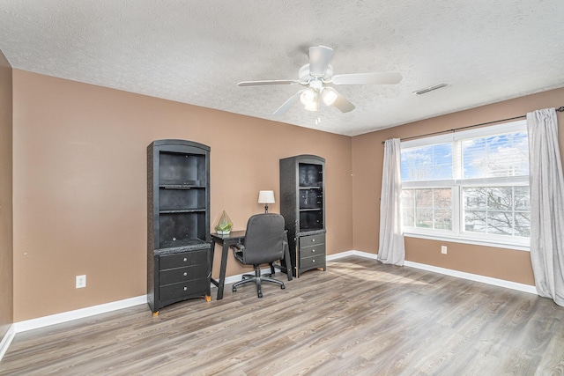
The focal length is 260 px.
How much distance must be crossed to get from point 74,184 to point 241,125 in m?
2.15

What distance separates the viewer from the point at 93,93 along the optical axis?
2.82 m

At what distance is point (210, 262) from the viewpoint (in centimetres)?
319

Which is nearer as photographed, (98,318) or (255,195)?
(98,318)

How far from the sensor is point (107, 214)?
287 cm

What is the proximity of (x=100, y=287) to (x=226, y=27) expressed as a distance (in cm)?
287

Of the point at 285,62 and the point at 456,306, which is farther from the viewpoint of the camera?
the point at 456,306

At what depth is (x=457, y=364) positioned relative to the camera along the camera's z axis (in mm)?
1936

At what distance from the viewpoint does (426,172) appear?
14.2 ft

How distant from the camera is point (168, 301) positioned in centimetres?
281

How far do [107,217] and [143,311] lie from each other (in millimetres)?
1088

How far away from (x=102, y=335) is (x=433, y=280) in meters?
4.00

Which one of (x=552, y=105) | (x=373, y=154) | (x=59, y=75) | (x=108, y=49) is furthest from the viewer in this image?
(x=373, y=154)

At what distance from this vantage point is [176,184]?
3.04 metres

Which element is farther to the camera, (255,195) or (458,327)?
(255,195)

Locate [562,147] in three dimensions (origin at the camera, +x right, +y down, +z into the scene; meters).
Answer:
(3.25, -0.47, 3.02)

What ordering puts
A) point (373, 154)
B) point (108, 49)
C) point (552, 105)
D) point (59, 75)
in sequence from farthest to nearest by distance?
point (373, 154), point (552, 105), point (59, 75), point (108, 49)

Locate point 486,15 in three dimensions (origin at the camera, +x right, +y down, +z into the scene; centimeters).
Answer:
(139, -118, 178)

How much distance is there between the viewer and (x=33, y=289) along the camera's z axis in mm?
2482

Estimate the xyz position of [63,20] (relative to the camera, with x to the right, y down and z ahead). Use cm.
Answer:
(-151, -115, 180)

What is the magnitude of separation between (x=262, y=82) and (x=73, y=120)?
2.11 metres

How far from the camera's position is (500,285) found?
3457mm

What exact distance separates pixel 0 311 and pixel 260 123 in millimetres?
3431
